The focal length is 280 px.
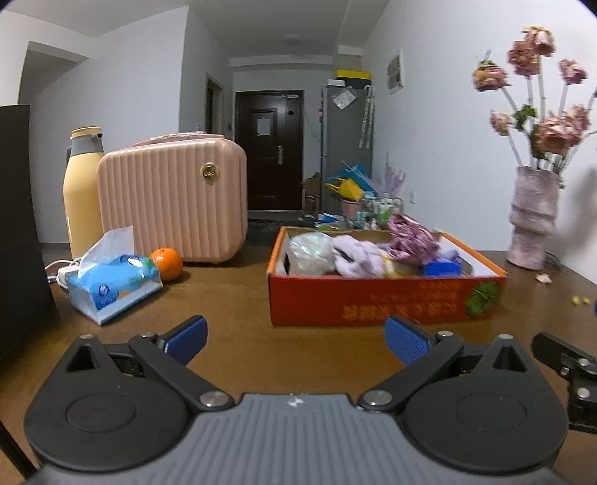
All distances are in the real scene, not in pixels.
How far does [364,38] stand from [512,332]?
366.1 cm

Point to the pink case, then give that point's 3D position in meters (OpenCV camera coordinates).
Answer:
[174,203], at (-0.226, -0.084, 0.474)

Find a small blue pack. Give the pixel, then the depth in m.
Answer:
(442, 268), 0.347 m

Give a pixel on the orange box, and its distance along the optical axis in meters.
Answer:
[384,299], 0.321 meters

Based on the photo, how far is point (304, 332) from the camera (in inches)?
12.93

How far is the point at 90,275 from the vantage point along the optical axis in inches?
12.29

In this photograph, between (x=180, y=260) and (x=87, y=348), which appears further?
(x=180, y=260)

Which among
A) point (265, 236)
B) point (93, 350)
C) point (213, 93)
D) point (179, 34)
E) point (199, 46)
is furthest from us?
point (213, 93)

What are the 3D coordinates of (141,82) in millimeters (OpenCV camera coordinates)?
(-1629, -1745, 2194)

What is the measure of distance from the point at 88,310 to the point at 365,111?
3.125 m

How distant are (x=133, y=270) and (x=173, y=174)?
19.0 cm

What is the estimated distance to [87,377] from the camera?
0.179 ft

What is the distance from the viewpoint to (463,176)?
1.166 meters

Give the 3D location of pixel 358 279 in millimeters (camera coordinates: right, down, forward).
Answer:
(69, 35, 313)

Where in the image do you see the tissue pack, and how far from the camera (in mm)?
(112, 280), 326 mm

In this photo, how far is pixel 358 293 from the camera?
31.8cm

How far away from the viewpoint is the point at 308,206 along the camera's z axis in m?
4.655

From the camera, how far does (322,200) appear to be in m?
3.113

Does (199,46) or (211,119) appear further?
(211,119)

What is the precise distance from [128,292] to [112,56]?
335.2 centimetres

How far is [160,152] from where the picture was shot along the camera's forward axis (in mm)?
443
